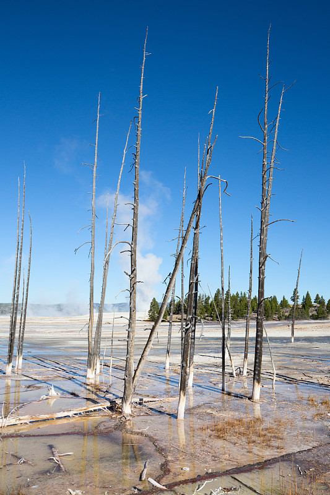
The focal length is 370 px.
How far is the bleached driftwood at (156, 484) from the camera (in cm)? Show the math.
Edge pixels: (148, 478), (166, 489)
Real size ~ 35.7 cm
Apparent size = sqrt((166 - 148)**2 + (489 - 478)**2) = 21 px
Distance from the camera = focal length * real size / apparent size = 370 * 35.7 / 21 = 629.0 cm
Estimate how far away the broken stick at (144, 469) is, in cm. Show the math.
Edge pixels: (146, 460), (141, 480)
Real size ~ 37.4 cm
Apparent size = sqrt((146 - 141)**2 + (480 - 460)**2) = 21 px
Distance from the camera = focal length * real size / apparent size = 370 * 37.4 / 21 = 659.0 cm
